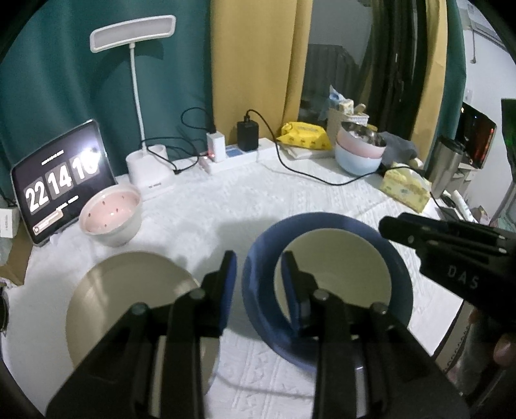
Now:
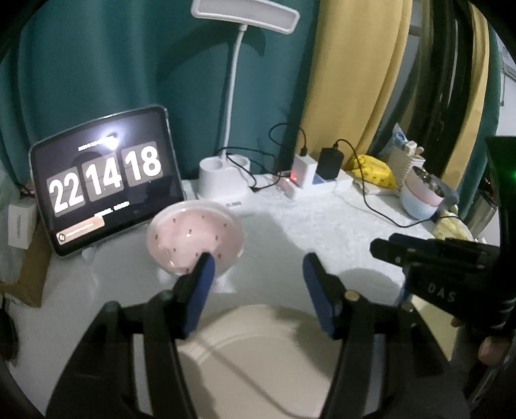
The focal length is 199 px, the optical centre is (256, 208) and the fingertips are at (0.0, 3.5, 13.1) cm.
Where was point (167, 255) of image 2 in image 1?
[99, 230]
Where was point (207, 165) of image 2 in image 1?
[131, 157]
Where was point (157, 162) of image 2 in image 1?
[94, 163]
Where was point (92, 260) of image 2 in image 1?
[56, 243]
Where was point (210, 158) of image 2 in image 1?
[135, 151]
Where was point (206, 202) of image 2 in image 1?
[124, 185]
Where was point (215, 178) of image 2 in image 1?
[137, 167]
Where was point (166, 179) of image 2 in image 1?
[102, 174]
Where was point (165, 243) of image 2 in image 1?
[98, 221]
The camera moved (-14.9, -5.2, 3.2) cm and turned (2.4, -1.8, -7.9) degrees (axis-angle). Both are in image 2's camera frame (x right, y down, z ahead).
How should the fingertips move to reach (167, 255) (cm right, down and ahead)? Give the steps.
Match in image 1: (99, 230)
Lens distortion: too large to triangulate
Estimated depth ≈ 23.4 cm
Right of the camera ≈ -11.6 cm
Down from the camera ≈ 6.2 cm
From the fingertips = (right, down, depth) - fingertips = (-11.6, 6.2, 23.4) - (0.0, 3.5, 13.1) = (-11.6, 2.7, 10.3) cm
Between the fingers? no
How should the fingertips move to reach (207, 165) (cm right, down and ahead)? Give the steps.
Match in image 1: (131, 157)
Lens distortion: too large to triangulate
Estimated depth ≈ 32.4 cm
Right of the camera ≈ -8.4 cm
Down from the camera ≈ -7.3 cm
From the fingertips = (right, down, depth) - fingertips = (-8.4, -7.3, 32.4) - (0.0, 3.5, 13.1) = (-8.4, -10.8, 19.3) cm
Between the fingers? no
